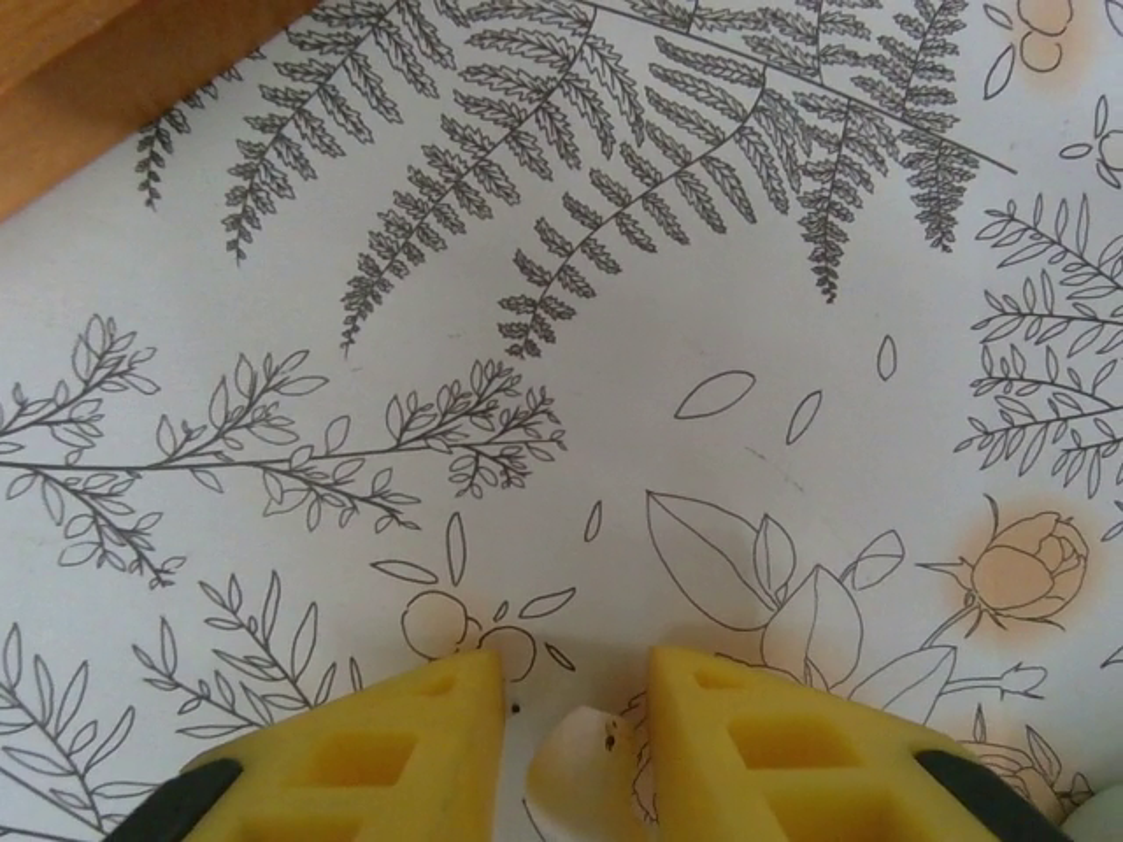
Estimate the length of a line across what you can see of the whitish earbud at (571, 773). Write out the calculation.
Physical size ≈ 1.5 cm
Opposite edges: (529, 773), (634, 773)
Size in the image = 634 - 529 = 105 px
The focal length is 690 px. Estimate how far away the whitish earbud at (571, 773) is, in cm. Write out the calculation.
Depth = focal length × physical size / size in the image = 690 × 1.5 / 105 = 9.9 cm
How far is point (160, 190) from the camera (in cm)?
8.8
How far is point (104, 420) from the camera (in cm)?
8.8
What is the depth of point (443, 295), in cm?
9.2
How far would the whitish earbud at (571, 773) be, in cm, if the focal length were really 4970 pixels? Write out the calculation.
Depth = focal length × physical size / size in the image = 4970 × 1.5 / 105 = 71.0 cm
